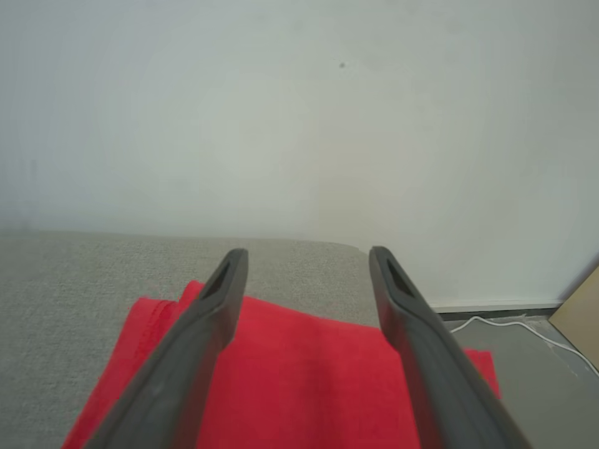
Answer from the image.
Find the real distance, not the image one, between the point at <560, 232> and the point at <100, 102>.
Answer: They're about 89.9 cm apart.
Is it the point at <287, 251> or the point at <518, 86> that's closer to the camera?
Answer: The point at <287, 251>, it seems.
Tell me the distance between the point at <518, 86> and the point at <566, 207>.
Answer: The distance is about 34.3 cm.
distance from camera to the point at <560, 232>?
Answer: The camera is 66.2 cm from the point at <560, 232>.
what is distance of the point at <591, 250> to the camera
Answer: Its depth is about 73.2 cm.
